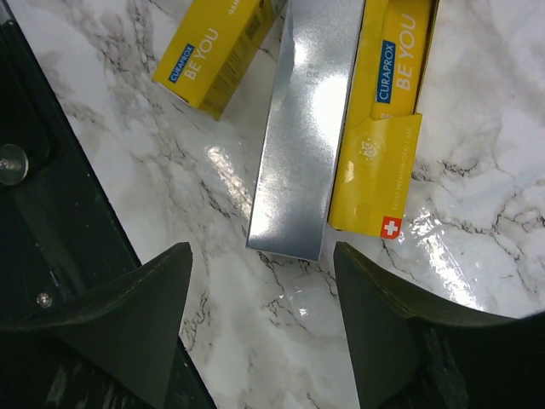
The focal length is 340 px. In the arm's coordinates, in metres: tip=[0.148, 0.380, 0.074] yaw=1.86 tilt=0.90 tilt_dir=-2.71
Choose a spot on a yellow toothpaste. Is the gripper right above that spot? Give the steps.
Yellow toothpaste: at (383, 123)
Where the gripper would land: (269, 246)
Error right in the image ≈ 0.056 m
Error up in the image ≈ 0.059 m
Image right, in the arm's axes = (cos(yaw), sin(yaw)) = (cos(1.86), sin(1.86)) = (-0.285, 0.958)
Image up, in the arm's axes = (-sin(yaw), cos(yaw)) = (-0.958, -0.285)
Move = error right · image right + error up · image up = 0.056 · (-0.285, 0.958) + 0.059 · (-0.958, -0.285) = (-0.072, 0.037) m
Goal = tip + move = (0.148, 0.380) + (-0.072, 0.037) = (0.076, 0.417) m
Length of the move = √((-0.072)² + 0.037²) = 0.081 m
Lined up (within 0.02 m)? 0.081 ≥ 0.02, so no
